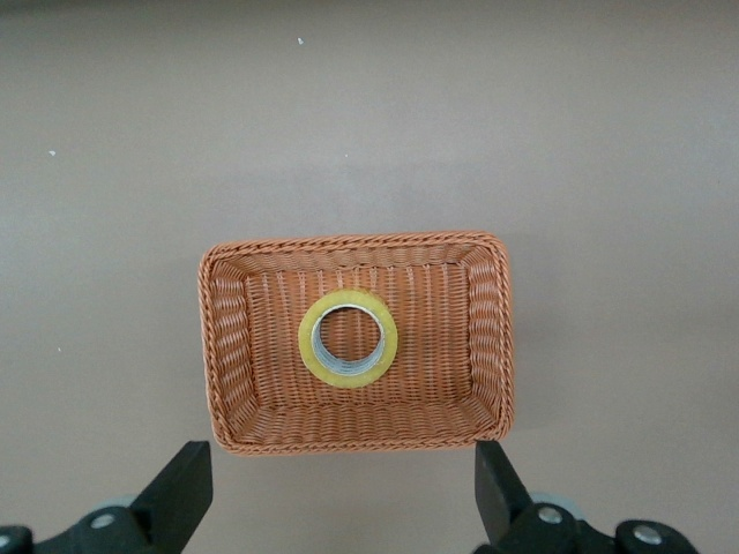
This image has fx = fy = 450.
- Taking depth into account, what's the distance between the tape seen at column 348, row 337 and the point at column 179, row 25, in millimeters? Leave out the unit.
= 433
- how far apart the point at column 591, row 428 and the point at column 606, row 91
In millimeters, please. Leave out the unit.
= 425
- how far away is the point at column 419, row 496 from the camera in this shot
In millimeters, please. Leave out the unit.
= 580
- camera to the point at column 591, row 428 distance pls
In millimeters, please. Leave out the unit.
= 576
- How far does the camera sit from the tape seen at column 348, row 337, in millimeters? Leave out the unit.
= 565
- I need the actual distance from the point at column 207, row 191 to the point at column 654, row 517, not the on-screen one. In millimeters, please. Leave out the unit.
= 714
